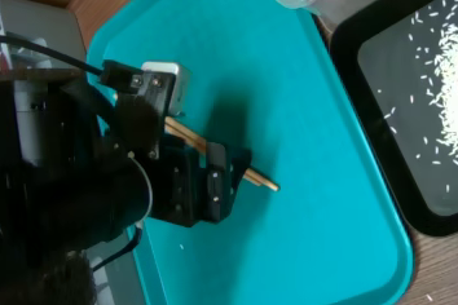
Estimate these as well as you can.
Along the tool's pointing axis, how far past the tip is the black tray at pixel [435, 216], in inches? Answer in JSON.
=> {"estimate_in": 8}
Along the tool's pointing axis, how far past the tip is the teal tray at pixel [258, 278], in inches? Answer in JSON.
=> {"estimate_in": 9}
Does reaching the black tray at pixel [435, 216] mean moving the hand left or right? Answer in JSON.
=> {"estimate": "right"}
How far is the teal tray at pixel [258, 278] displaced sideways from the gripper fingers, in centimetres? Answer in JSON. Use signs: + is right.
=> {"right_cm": -4}
